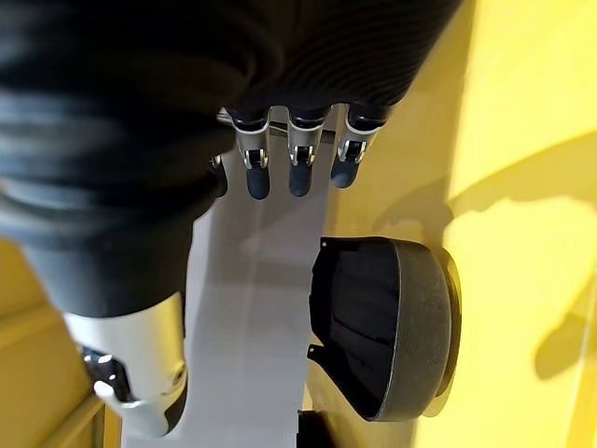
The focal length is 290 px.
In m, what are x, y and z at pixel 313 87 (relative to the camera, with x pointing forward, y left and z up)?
(0.079, -0.008, 0.041)

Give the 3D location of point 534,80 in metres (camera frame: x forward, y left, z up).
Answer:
(0.175, -0.150, 0.094)

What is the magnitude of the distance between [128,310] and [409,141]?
1.046ft

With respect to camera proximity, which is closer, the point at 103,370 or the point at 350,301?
the point at 103,370

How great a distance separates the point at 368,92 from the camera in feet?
0.281

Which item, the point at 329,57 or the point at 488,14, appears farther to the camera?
the point at 488,14

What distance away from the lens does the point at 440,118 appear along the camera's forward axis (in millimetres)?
263

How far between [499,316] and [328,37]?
0.651 ft

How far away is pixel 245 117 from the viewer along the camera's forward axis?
0.135 metres

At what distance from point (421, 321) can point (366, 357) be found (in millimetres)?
151

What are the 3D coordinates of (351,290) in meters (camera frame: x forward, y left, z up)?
(0.392, -0.089, -0.070)

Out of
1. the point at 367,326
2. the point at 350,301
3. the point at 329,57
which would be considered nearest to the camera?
the point at 329,57

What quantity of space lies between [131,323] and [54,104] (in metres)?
0.045

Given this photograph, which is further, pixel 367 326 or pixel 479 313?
pixel 367 326

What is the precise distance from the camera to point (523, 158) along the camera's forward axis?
0.179 meters

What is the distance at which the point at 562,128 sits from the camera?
0.157 meters

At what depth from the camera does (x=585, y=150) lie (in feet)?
0.474

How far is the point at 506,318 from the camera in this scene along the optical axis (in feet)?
0.595

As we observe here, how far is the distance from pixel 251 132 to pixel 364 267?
25.7 cm

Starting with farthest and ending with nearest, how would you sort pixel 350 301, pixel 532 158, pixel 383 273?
pixel 350 301 > pixel 383 273 > pixel 532 158

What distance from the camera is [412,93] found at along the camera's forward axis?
1.022 feet

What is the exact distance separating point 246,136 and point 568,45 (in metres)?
0.181

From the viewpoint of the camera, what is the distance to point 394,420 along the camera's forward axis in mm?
221
